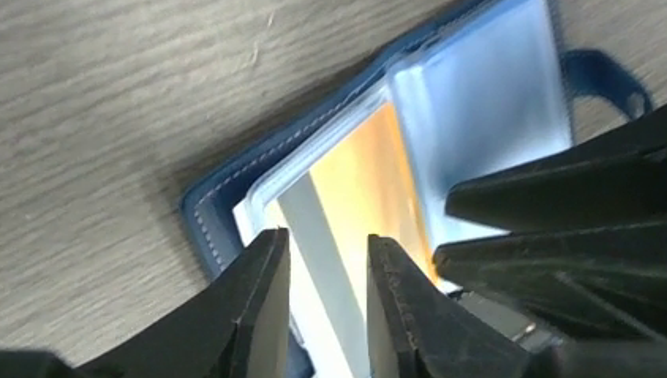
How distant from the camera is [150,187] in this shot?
0.18 meters

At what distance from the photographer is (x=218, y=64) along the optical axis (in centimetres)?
17.8

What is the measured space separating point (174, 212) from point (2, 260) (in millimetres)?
44

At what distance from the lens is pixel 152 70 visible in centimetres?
16.8

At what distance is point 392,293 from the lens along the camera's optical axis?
0.341 feet

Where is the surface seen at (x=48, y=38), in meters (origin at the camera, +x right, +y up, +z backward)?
(-0.064, 0.034, -0.151)

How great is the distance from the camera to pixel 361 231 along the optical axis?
215mm

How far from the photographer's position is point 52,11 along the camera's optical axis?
0.15 metres

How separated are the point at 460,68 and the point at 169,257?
0.11 meters

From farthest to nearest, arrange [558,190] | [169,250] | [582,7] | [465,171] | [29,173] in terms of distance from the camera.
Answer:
1. [582,7]
2. [465,171]
3. [558,190]
4. [169,250]
5. [29,173]

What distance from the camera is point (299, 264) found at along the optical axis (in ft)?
0.67

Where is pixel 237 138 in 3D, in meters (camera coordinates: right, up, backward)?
(-0.027, 0.014, -0.189)

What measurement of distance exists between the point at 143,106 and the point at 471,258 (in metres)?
0.10

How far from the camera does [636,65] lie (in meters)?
0.30

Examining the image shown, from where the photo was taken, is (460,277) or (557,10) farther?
(557,10)

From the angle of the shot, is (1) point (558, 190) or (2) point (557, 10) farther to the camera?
(2) point (557, 10)

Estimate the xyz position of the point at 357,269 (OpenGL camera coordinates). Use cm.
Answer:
(0.8, -2.5, -21.9)

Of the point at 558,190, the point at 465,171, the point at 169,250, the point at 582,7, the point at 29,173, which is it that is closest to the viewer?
the point at 29,173

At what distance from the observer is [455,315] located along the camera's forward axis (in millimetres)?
96

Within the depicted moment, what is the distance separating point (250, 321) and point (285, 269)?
0.03 metres

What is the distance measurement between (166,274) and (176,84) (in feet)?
0.17

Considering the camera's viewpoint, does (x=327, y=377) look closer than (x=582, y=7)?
Yes

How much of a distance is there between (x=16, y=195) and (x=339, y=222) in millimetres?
90
